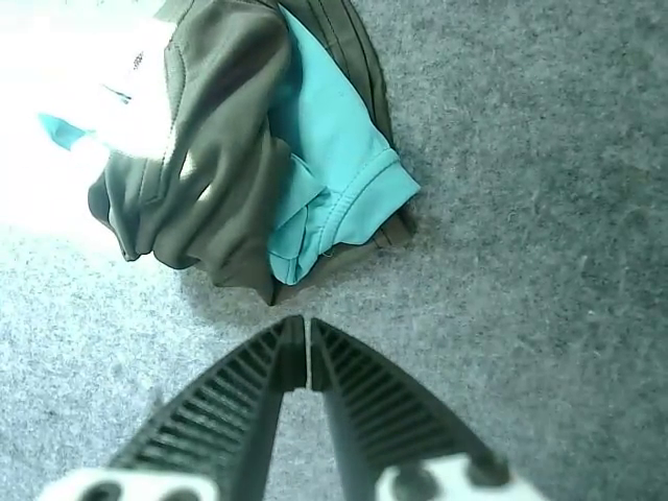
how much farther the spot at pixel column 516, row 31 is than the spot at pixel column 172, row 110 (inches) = 2.5
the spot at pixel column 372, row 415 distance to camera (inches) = 3.7
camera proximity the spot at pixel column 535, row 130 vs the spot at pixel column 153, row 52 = spot at pixel column 153, row 52
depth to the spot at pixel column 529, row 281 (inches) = 10.2
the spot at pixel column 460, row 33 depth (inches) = 10.6
